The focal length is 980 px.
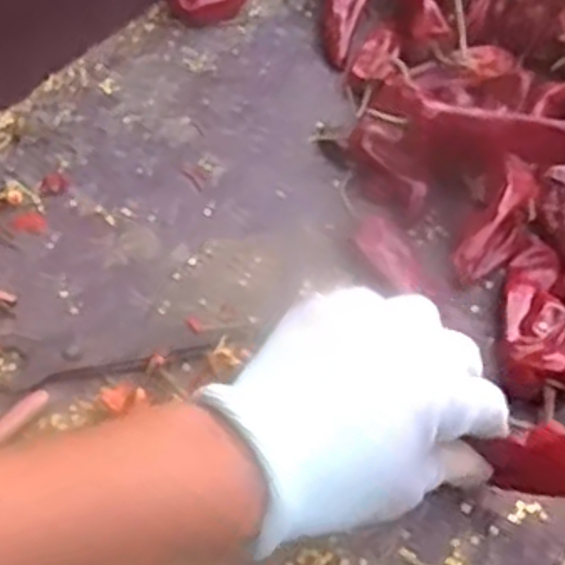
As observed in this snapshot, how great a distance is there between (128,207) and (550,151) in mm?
220

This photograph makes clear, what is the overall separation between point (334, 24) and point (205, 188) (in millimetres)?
156

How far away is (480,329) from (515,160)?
9.0 centimetres

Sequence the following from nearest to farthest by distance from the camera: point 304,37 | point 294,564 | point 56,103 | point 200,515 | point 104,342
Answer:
point 200,515, point 294,564, point 104,342, point 56,103, point 304,37

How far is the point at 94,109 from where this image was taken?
566mm

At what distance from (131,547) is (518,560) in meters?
0.18

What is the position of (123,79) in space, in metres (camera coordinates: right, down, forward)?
(-0.096, -0.123, 0.584)

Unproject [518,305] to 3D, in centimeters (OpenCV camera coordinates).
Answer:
(11.5, 1.1, 49.0)

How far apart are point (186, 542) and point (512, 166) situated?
0.27 metres

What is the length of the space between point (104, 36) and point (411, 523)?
34.8 cm

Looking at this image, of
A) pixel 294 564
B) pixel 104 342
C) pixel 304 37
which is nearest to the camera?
pixel 294 564

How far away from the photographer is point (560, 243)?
0.52 metres

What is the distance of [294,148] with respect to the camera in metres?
0.56

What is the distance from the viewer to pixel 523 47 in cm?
60.4

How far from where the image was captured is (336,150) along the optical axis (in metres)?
0.56

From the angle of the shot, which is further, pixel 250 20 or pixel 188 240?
pixel 250 20

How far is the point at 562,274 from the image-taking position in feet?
1.66

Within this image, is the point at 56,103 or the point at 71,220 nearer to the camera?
the point at 71,220

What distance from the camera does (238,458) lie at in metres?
0.36

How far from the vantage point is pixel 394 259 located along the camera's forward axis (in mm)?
504

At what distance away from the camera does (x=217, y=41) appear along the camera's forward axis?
2.014 feet

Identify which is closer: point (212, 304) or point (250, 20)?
point (212, 304)

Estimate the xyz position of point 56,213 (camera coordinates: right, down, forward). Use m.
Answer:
(-0.121, -0.037, 0.516)
